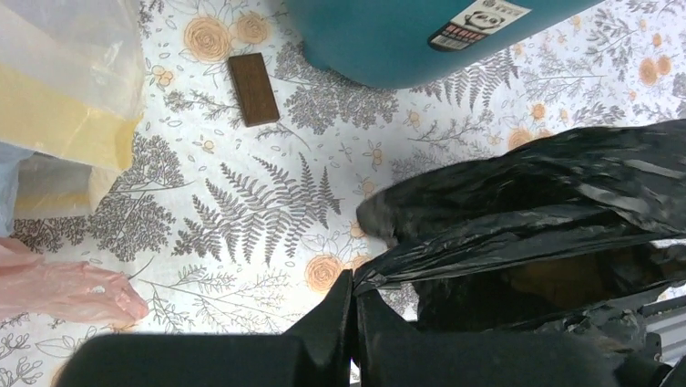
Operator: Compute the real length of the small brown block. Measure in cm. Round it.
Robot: Somewhere around 6 centimeters.
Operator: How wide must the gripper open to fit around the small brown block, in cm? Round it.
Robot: It's about 3 centimeters across.
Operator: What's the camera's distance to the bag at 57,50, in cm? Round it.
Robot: Somewhere near 15 centimeters.
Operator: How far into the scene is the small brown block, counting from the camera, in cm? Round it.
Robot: Looks like 34 centimeters.
